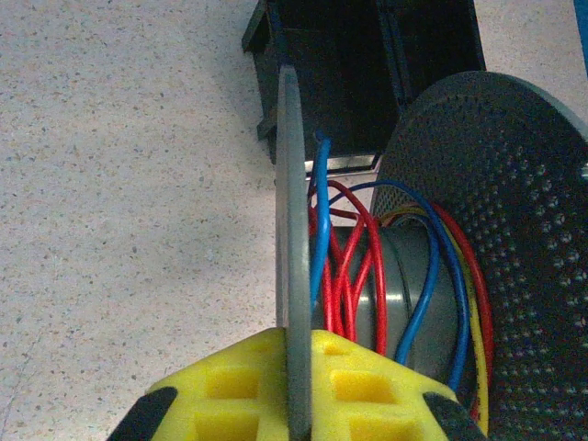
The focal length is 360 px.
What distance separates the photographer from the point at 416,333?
11.5 cm

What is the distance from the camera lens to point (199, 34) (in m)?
0.34

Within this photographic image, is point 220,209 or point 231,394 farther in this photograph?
point 220,209

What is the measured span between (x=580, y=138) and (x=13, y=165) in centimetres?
34.6

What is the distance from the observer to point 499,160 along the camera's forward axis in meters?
0.10

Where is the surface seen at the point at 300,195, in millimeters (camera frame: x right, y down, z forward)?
(1, -4, 60)

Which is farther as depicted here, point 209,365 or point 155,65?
point 155,65

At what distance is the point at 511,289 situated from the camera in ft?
0.33

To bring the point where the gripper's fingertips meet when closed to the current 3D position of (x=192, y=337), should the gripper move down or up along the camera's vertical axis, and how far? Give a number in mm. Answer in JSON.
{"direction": "down", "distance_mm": 69}

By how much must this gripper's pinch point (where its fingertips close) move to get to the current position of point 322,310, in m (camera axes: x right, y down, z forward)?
(0.007, -0.007, 0.016)

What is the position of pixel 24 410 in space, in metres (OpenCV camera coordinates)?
(-0.201, 0.142, 0.265)

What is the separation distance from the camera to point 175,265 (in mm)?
315

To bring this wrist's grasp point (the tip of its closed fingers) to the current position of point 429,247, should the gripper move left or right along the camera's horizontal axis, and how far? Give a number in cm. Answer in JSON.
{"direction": "right", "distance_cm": 4.6}

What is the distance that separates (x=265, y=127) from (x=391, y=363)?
0.932ft

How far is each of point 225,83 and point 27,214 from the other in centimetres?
20.5

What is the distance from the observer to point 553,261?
8.8 centimetres

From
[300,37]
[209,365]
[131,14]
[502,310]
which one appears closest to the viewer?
[209,365]

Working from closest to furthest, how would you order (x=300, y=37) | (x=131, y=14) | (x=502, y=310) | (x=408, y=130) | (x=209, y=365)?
(x=209, y=365)
(x=502, y=310)
(x=408, y=130)
(x=131, y=14)
(x=300, y=37)

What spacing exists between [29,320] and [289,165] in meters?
0.30

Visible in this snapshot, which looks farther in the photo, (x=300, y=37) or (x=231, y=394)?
(x=300, y=37)

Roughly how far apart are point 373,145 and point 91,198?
0.27 metres

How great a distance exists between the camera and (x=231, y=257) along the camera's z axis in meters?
0.34

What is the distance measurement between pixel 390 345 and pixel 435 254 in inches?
1.33

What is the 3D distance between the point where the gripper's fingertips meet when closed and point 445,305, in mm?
54

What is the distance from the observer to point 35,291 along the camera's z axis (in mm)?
274

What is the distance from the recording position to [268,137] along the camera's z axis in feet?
1.15

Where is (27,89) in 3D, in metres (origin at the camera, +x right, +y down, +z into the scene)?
(-0.215, -0.105, 0.285)
